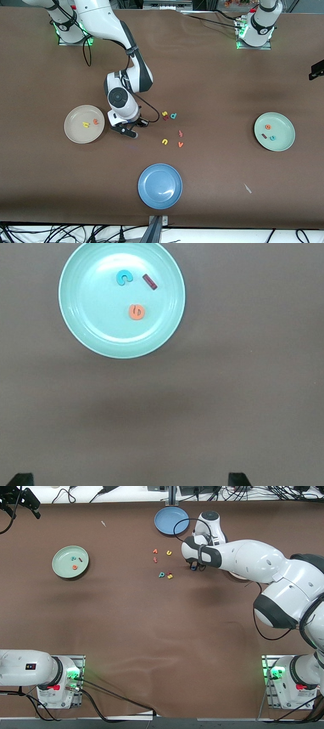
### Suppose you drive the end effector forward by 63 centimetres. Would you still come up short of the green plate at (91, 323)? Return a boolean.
False

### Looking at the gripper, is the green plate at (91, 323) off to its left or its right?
Left

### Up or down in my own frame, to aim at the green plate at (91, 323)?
Up

